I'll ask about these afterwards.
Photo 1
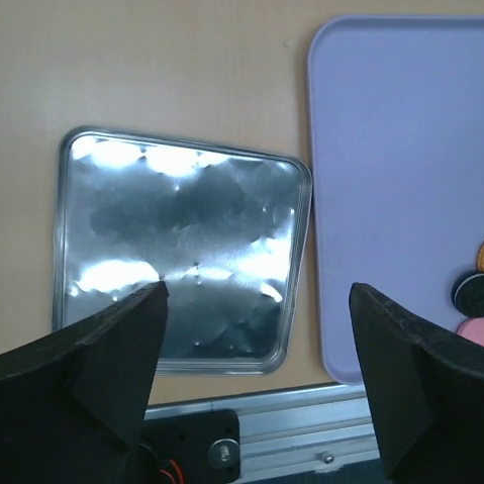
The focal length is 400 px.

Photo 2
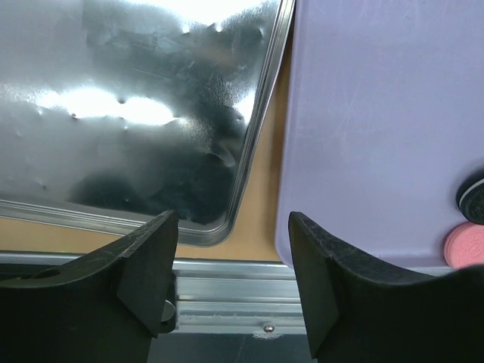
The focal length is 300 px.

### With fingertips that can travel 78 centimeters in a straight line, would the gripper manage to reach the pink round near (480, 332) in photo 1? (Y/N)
Y.

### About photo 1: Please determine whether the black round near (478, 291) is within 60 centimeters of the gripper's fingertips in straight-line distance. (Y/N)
Y.

